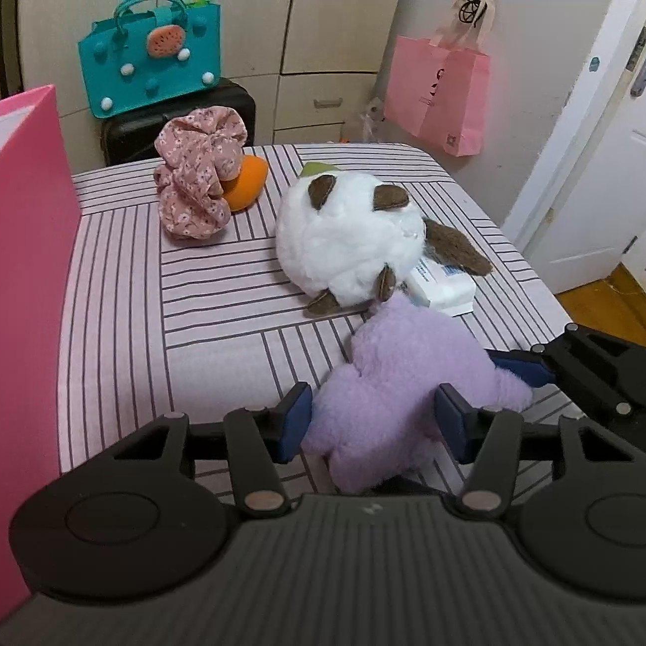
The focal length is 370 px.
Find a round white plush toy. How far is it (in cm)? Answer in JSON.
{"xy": [348, 232], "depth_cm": 18.2}
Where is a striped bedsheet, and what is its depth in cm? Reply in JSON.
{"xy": [205, 330], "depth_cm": 19.2}
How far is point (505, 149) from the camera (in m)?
0.771
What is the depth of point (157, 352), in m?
0.176
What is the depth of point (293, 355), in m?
0.197
